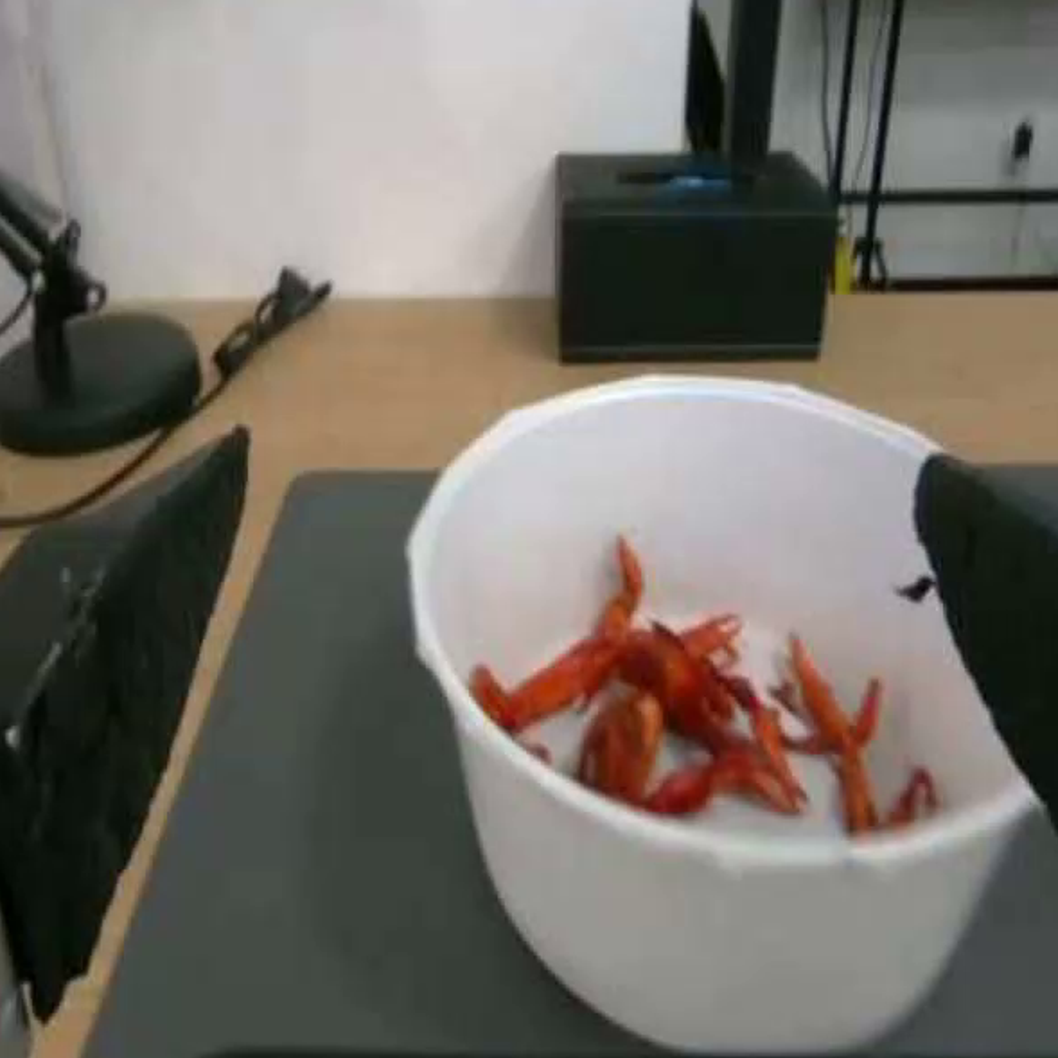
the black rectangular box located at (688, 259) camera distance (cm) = 62.7
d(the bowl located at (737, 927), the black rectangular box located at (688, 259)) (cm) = 45.1
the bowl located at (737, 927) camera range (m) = 0.235
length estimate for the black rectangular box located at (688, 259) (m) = 0.200
